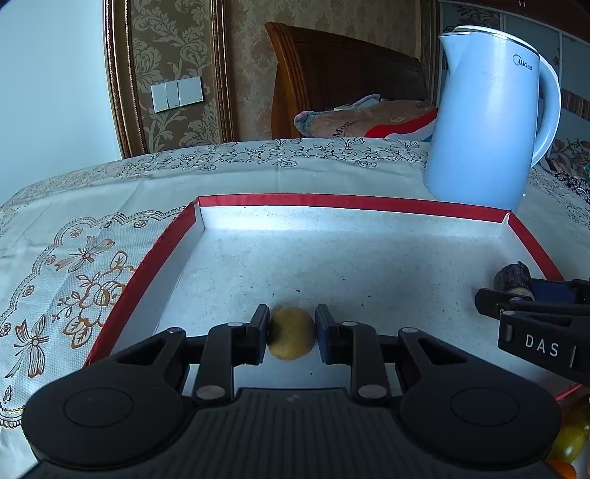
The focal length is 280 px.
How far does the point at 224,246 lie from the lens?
0.777 ft

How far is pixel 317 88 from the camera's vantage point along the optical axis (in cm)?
105.2

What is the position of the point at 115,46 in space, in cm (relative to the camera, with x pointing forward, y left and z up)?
(49.4, 48.8, 55.2)

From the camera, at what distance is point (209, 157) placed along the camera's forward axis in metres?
0.436

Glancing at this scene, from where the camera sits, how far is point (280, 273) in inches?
8.25

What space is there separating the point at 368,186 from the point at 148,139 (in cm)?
71.2

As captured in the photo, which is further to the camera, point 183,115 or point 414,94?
point 414,94

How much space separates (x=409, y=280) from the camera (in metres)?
0.197

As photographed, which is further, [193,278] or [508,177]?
[508,177]

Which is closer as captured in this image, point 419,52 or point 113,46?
point 113,46

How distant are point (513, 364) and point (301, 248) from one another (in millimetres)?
193

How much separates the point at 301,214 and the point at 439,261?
128mm

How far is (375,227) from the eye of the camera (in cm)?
24.3

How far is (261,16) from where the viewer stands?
0.826 m

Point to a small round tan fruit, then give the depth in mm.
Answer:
(291, 334), 136 mm

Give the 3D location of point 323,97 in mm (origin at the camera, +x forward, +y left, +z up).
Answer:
(1089, -141, 649)

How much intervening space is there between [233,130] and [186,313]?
915 mm

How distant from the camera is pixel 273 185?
0.338 metres

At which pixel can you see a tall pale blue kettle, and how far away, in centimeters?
(487,118), 22.8 centimeters
